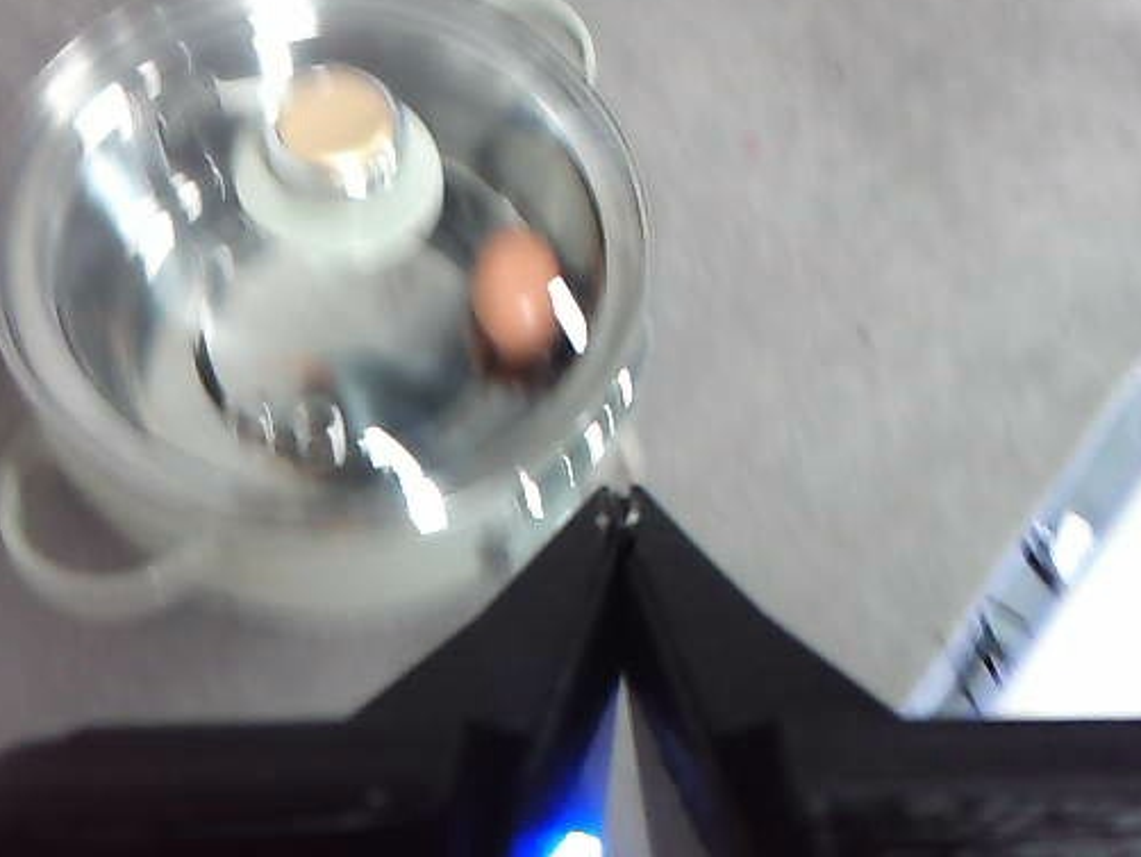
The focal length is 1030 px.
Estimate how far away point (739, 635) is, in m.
0.091
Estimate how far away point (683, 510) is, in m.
0.510
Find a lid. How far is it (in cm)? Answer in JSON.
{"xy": [312, 237], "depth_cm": 35.1}
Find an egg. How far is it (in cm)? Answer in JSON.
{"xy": [514, 312], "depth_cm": 45.7}
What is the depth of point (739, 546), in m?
0.507
